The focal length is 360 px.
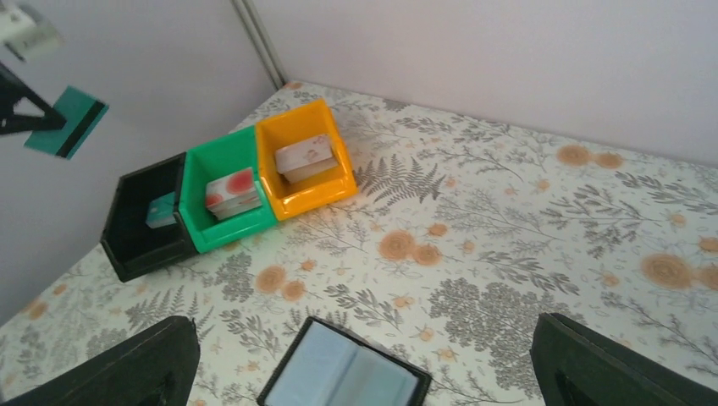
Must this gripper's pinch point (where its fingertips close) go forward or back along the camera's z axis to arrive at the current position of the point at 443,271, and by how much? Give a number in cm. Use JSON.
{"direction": "forward", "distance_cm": 32.8}

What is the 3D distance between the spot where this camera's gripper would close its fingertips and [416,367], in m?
0.302

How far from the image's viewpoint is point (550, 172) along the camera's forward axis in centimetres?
47.3

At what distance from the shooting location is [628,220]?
40.3 cm

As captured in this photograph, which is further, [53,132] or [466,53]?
[466,53]

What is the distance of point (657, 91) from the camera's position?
15.64 inches

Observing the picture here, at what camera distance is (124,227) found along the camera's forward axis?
0.550 meters

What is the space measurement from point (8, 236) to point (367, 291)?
1.897 feet

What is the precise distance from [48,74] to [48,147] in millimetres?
219

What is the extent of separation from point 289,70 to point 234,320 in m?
0.574

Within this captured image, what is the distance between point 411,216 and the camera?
1.601 feet

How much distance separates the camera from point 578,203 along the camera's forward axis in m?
0.433

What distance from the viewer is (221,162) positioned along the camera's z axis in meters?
0.606

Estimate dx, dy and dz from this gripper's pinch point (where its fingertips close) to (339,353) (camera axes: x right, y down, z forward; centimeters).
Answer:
(-2.4, 12.1, 28.6)

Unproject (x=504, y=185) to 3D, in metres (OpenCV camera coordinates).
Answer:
(0.190, -0.027, 0.479)

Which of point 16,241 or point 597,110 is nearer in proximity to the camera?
point 597,110

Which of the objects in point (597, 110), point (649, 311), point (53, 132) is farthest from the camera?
point (597, 110)

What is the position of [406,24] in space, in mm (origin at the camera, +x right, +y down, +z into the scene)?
(68, -268, 535)

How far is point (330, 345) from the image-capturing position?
1.282 feet

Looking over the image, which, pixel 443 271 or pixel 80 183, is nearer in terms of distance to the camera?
pixel 443 271

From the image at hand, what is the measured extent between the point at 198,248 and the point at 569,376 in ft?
1.666

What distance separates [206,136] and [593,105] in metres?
0.691

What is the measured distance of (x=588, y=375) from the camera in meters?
0.074

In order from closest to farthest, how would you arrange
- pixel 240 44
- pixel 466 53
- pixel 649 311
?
1. pixel 649 311
2. pixel 466 53
3. pixel 240 44

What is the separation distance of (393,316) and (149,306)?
1.149 ft

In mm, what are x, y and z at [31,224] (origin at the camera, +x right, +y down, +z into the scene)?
(-532, 30, 581)

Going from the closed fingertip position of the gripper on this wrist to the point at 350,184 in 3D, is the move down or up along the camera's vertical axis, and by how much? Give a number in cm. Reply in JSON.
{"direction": "up", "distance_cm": 6.3}
